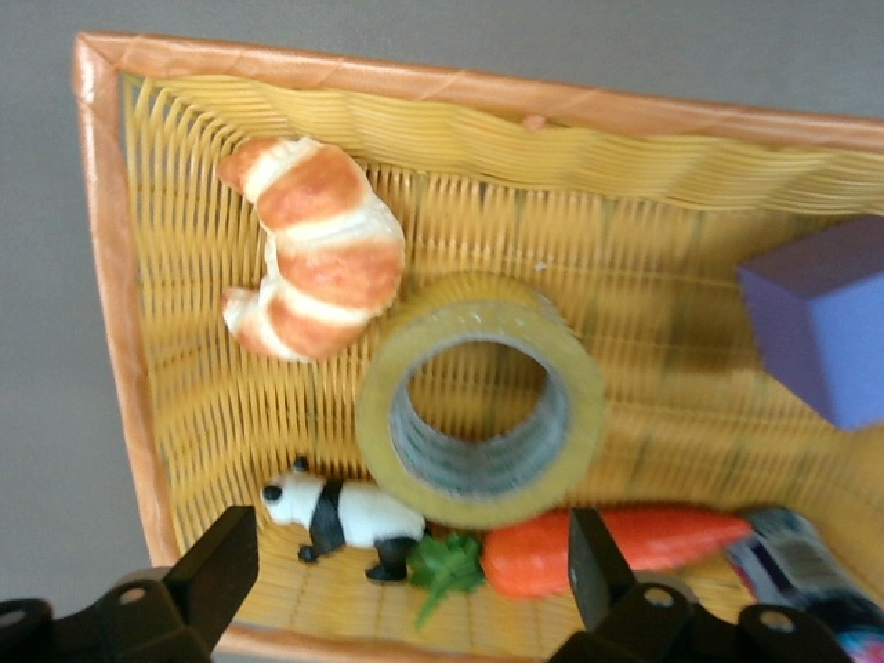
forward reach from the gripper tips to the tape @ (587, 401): 2.7 in
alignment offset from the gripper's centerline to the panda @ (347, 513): 1.7 in left, then 1.6 in down
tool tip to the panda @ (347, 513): 5.1 in
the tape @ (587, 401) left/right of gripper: right
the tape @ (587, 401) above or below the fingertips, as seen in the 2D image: above
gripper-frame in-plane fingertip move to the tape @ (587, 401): 2.8 in right, then 1.1 in up
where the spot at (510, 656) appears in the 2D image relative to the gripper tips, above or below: below
